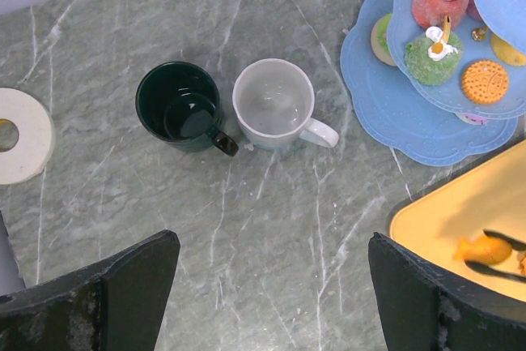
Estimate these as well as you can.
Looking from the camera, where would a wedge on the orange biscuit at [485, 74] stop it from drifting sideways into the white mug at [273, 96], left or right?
Left.

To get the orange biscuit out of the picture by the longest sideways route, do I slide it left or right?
Left.

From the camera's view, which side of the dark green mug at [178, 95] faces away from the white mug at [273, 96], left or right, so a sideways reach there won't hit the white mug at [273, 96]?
Left.

